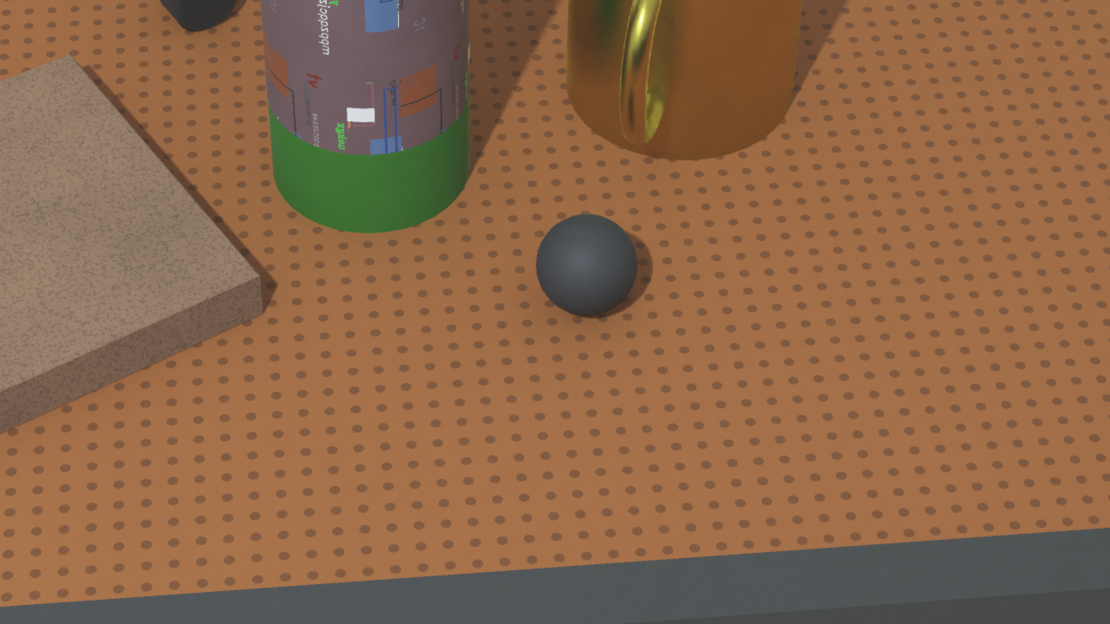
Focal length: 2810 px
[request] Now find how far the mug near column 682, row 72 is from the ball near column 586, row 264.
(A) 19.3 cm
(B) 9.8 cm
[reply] (B)
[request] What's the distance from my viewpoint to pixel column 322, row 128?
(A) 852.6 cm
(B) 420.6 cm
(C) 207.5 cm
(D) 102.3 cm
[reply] (D)
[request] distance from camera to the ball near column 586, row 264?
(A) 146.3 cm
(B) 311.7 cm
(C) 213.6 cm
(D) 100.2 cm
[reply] (D)
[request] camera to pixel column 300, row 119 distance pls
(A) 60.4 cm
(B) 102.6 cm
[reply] (B)
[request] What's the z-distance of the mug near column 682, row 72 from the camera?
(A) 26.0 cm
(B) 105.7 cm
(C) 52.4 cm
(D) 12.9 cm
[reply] (B)
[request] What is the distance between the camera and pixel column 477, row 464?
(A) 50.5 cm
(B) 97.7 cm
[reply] (B)
